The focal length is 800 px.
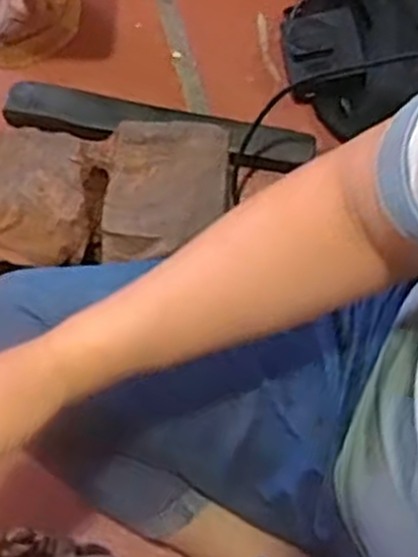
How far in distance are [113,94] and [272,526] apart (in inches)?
16.85

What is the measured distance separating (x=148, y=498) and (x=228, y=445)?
0.091 m

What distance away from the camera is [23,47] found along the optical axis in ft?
2.586

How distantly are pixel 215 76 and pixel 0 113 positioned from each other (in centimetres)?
22.0

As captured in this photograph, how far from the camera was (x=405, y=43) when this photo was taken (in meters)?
0.727

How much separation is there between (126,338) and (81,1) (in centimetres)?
51.0

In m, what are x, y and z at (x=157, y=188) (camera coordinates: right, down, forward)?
(-0.044, -0.078, 0.676)

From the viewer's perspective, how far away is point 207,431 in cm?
57.6

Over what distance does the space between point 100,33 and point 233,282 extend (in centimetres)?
47.7

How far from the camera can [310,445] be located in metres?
0.558

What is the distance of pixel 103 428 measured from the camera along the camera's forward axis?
1.914 ft

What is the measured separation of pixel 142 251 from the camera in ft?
2.175

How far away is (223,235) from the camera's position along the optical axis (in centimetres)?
44.2

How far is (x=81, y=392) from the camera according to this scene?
17.04 inches

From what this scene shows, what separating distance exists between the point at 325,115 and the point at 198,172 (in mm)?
157

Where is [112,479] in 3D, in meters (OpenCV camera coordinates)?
(-0.075, 0.150, 0.628)

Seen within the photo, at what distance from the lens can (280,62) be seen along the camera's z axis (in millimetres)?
786

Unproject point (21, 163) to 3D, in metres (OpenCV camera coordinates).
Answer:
(-0.163, -0.100, 0.683)
